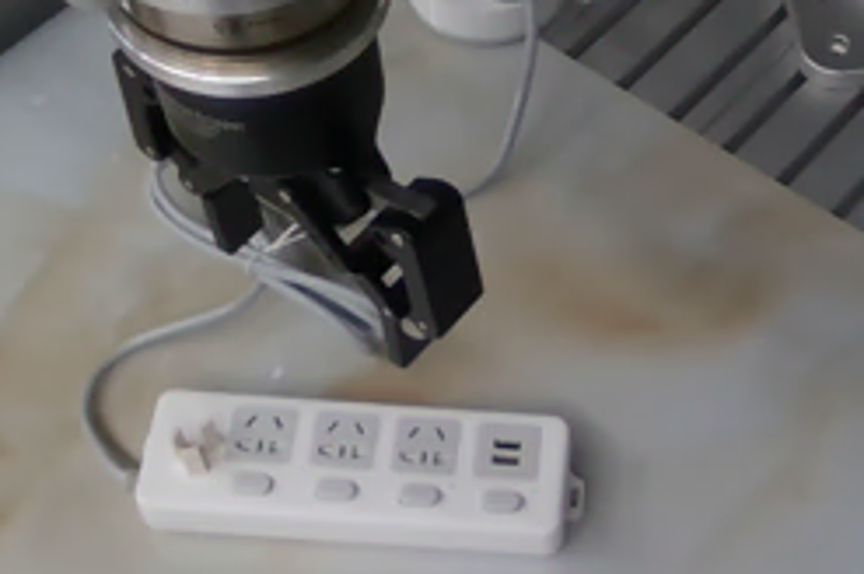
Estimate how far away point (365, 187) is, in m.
0.544
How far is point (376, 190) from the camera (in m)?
0.541
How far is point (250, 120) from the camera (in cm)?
50.3
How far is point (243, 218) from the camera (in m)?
0.647
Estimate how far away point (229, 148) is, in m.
0.516
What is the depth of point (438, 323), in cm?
57.1
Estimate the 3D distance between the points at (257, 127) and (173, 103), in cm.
2.9
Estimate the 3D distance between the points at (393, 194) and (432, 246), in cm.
2.2
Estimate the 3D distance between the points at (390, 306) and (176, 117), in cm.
10.4
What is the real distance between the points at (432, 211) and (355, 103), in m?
0.043
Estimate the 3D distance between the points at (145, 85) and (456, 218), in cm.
12.8
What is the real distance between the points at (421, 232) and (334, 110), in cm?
4.9
